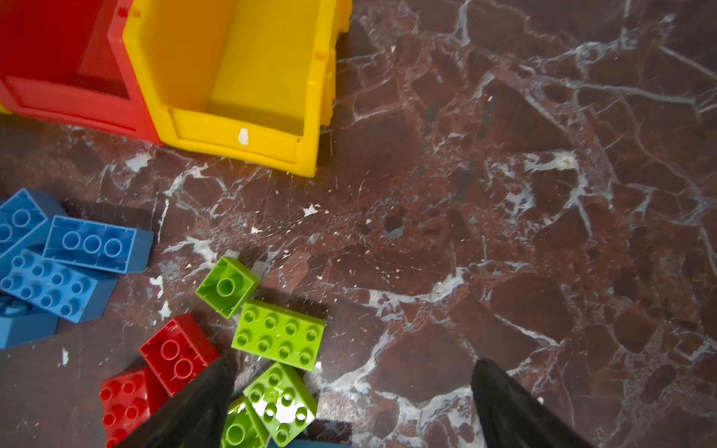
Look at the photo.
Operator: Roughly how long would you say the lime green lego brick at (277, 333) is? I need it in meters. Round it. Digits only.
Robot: 0.06
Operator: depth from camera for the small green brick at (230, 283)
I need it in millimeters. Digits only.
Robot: 202
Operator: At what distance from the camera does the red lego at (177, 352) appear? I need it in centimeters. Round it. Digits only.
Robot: 19
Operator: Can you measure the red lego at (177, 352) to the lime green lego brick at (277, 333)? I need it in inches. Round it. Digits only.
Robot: 3
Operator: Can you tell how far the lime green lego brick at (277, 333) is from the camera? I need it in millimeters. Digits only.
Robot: 194
